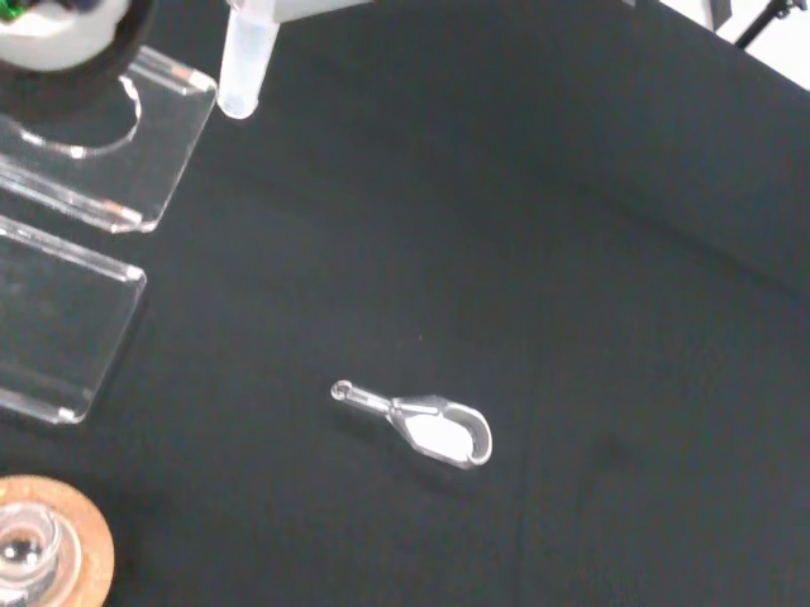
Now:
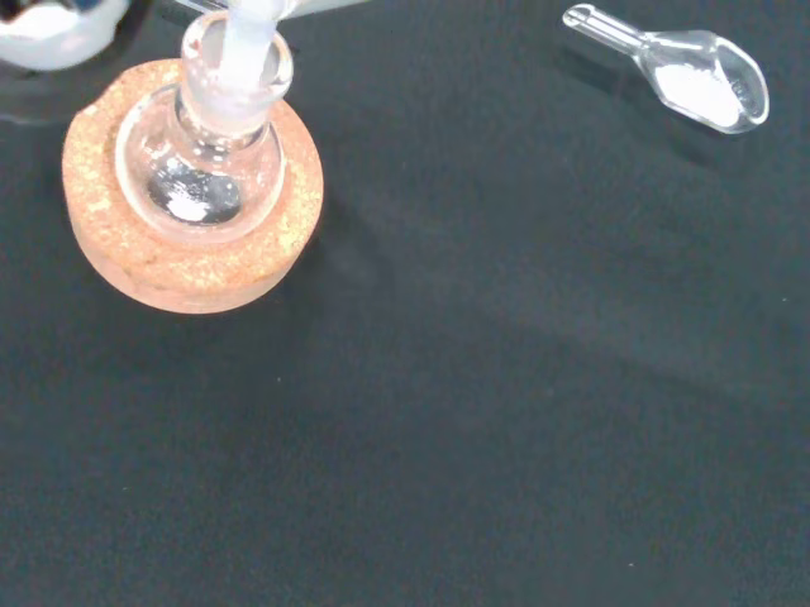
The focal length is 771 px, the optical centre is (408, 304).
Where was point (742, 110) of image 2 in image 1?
[472, 450]
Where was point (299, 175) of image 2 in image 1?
[94, 560]
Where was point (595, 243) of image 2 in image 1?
[349, 572]
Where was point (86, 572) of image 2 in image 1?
out of view
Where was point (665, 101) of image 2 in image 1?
[414, 446]
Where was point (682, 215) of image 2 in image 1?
[424, 540]
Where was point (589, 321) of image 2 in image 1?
out of view
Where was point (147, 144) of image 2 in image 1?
out of view
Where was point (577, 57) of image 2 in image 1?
[345, 417]
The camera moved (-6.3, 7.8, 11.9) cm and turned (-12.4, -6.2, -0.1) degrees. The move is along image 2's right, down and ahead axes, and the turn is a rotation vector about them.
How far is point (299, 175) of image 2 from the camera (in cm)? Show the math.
Same point in image 1: (94, 560)
Lens distortion: small
Corrected for the turn = (94, 560) rotated by (12.4, 6.2, 0.1) degrees = (199, 378)
Parallax in y = 378 - 175 = 203 px
Pixels from centre = 378 - 304 = 74 px
Depth = (focal length * move down - pixels from centre * move ahead) / parallax = (771 * 7.8 - 74 * 11.9) / 203 = (6013.8 - 880.6) / 203 = 5133.2 / 203 = 25.3 cm
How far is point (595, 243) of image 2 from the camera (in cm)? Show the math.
Same point in image 1: (349, 572)
Lens distortion: small
Corrected for the turn = (349, 572) rotated by (12.4, 6.2, 0.1) degrees = (433, 395)
Parallax in x = 433 - 595 = -162 px
Pixels from centre = 433 - 408 = 25 px
Depth = (focal length * move right - pixels from centre * move ahead) / parallax = (771 * (-6.3) - 25 * 11.9) / (-162) = (-4857.3 - 297.5) / (-162) = -5154.8 / (-162) = 31.8 cm
